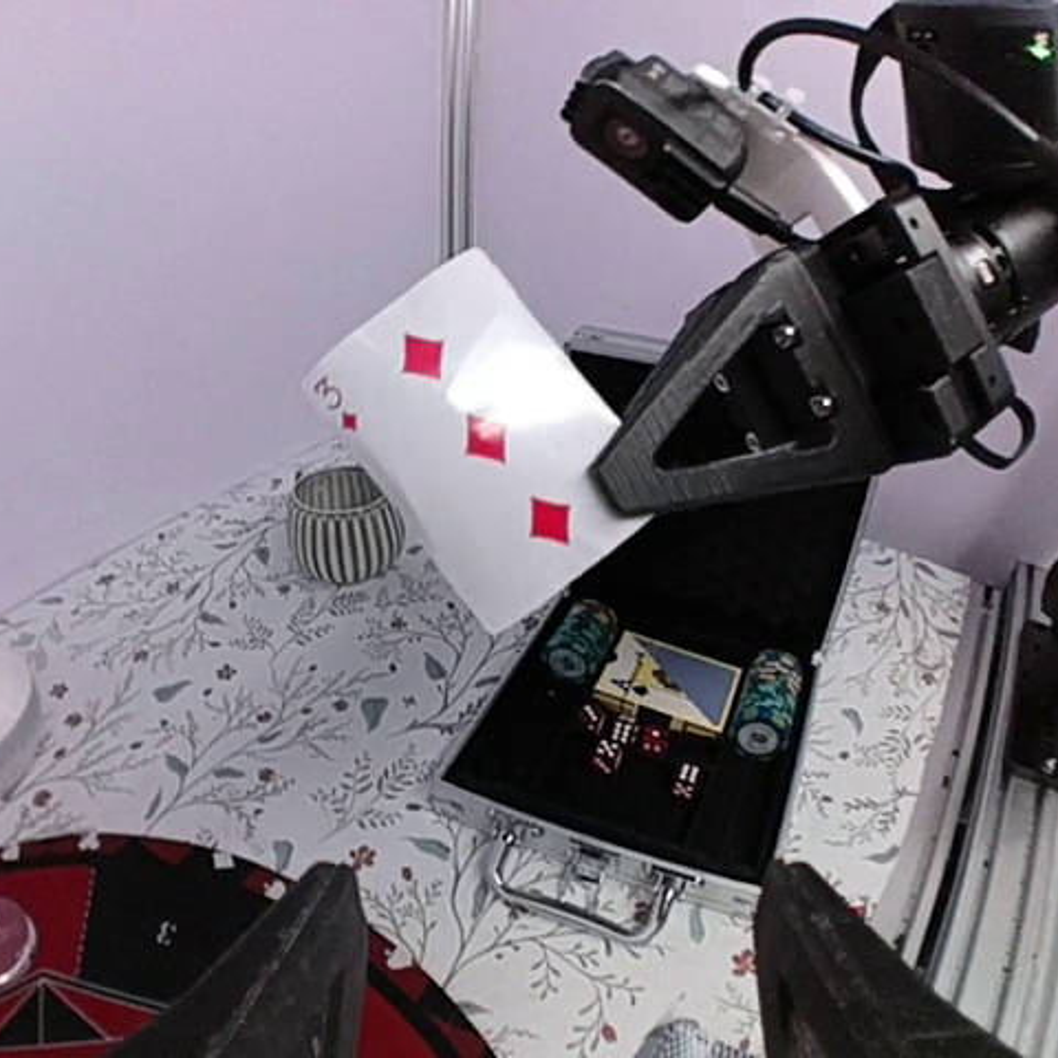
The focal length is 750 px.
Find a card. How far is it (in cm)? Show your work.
Pixel: (472, 424)
Edges: (385, 311), (586, 568)
Apparent size = √((586 - 385)² + (568 - 311)²) = 326 px
Real size ≈ 8.1 cm
Distance from the camera = focal length × real size / apparent size = 750 × 8.1 / 326 = 18.6 cm
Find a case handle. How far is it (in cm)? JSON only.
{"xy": [668, 887], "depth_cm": 38.3}
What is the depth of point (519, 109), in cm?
79.1
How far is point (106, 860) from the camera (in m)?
0.370
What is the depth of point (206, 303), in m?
0.656
